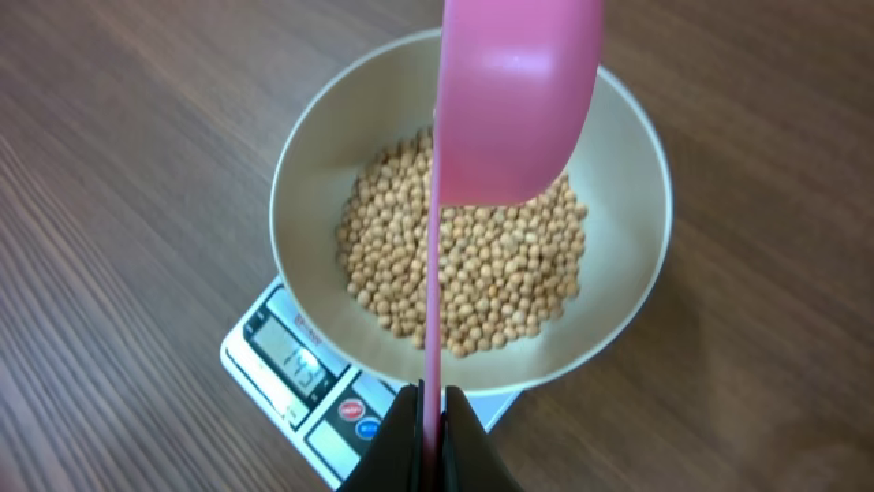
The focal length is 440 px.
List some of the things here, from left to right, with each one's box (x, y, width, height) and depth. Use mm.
- white digital kitchen scale: [220, 277, 299, 212], 247 mm
- white bowl: [270, 30, 402, 365], 204 mm

